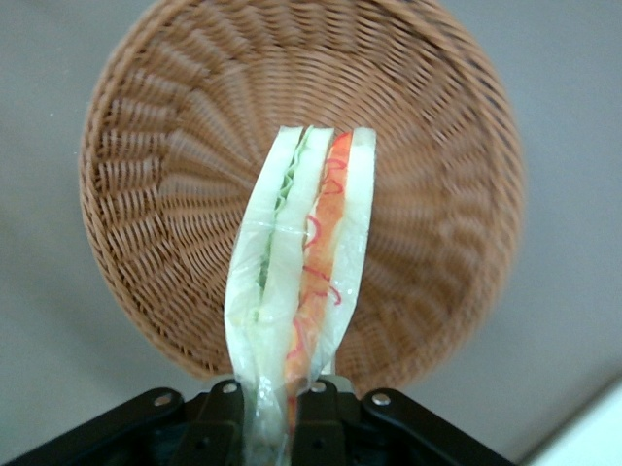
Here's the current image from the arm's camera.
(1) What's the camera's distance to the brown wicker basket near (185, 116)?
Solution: 11.2 inches.
